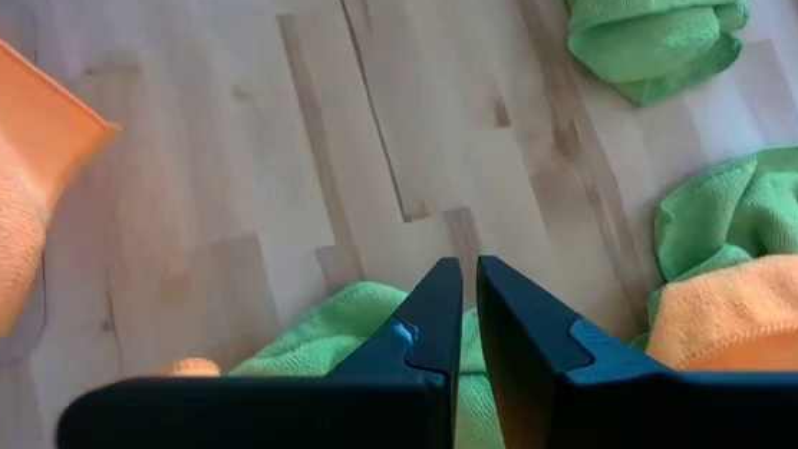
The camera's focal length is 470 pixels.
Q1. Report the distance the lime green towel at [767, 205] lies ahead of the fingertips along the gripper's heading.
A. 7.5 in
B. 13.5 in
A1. A

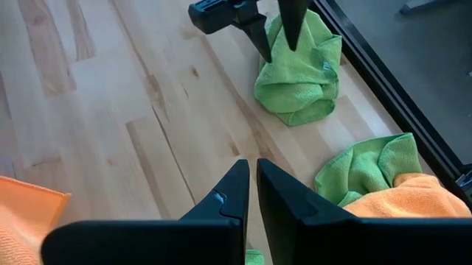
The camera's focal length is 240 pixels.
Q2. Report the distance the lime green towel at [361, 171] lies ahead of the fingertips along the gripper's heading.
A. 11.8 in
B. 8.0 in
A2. B

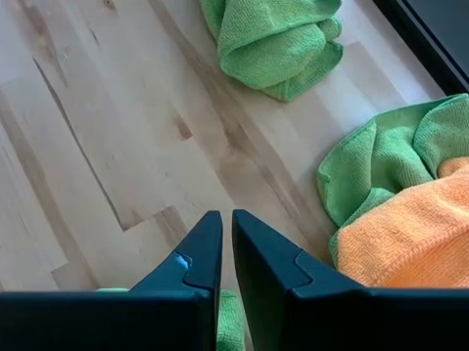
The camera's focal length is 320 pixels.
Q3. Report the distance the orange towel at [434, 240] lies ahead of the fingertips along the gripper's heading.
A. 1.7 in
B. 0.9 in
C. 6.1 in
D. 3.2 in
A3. D

